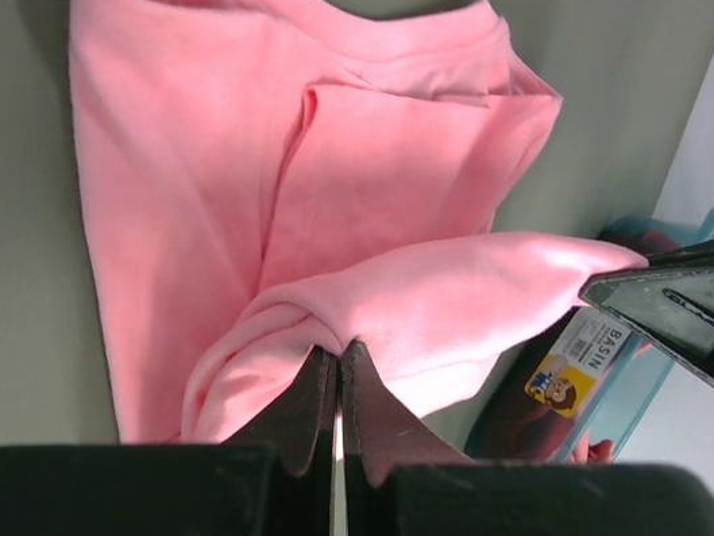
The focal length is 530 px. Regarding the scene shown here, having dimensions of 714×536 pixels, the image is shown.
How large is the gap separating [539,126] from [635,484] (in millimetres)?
287

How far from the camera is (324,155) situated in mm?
217

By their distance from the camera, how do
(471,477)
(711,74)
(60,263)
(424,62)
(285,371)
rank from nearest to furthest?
(471,477), (285,371), (60,263), (424,62), (711,74)

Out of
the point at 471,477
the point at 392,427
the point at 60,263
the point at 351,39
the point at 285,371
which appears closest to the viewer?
the point at 471,477

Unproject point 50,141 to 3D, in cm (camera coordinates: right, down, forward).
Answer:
(-8.9, -3.7, 14.9)

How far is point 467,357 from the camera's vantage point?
191mm

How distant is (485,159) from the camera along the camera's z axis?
0.935ft

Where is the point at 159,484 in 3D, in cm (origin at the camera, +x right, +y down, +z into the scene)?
(-1.2, 1.4, 3.2)

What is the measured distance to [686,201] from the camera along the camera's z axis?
635 mm

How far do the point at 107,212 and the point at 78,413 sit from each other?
81 millimetres

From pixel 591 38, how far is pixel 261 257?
0.909 feet

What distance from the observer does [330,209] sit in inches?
9.14

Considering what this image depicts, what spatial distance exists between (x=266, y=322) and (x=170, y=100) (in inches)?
2.87

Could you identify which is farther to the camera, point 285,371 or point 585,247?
point 585,247

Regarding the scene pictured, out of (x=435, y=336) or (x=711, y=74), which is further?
(x=711, y=74)

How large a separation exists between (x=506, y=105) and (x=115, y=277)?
0.696 ft

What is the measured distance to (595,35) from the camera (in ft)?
1.158

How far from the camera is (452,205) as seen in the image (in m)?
0.283

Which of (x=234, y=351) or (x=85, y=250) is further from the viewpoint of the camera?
(x=85, y=250)

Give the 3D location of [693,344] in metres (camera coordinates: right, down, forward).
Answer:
(0.162, 0.037, 0.258)

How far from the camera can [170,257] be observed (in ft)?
0.604

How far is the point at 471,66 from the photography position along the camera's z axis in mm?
251

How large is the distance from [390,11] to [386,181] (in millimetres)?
71
